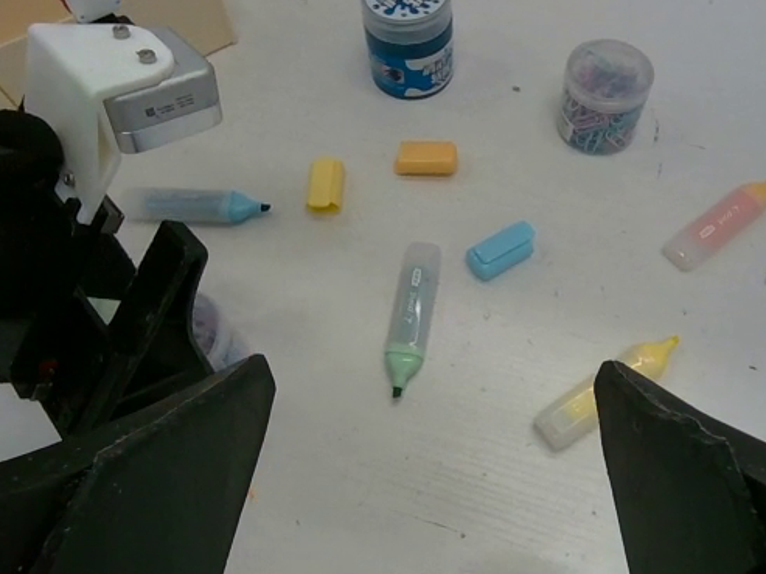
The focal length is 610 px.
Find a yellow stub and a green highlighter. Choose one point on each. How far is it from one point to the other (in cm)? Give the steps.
Yellow stub: pixel (327, 178), depth: about 41.5 cm
Green highlighter: pixel (420, 266), depth: about 38.9 cm
Gap in the image plane: about 9.0 cm
Depth gap = 41.5 - 38.9 = 2.6 cm
Total distance = sqrt(gap in the image plane^2 + depth gap^2) = sqrt(9.0^2 + 2.6^2) = 9.4 cm
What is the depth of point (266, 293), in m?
0.394
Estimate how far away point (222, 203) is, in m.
0.410
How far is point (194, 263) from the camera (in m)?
0.236
